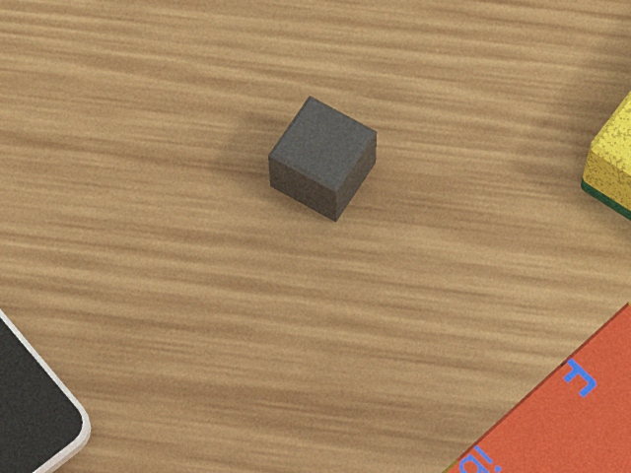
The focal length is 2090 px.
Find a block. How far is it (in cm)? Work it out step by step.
Location: (322, 159)
Endpoints: (298, 201), (346, 115)
Apparent size = √((346 - 298)² + (201 - 115)²) = 98 px
True size ≈ 3.6 cm
Distance from the camera = focal length × true size / apparent size = 2090 × 3.6 / 98 = 76.8 cm
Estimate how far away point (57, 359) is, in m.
0.72
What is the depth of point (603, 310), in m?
0.72
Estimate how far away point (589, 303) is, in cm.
72.5
